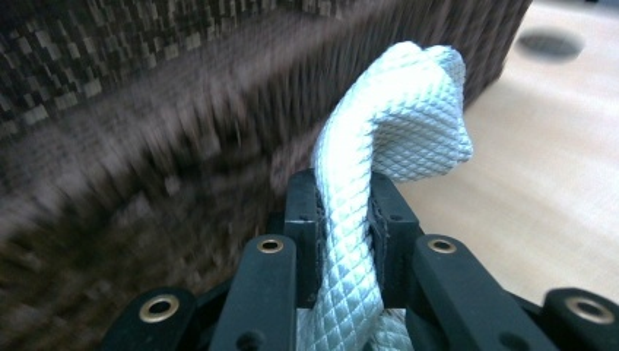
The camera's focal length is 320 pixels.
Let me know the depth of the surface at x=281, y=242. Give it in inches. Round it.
3 in
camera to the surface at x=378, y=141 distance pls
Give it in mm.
97 mm
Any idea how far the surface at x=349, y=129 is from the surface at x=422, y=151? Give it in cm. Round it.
3 cm
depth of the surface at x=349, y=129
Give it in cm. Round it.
9 cm
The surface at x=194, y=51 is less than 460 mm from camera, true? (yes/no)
yes
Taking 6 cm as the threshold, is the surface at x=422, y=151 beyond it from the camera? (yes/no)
yes
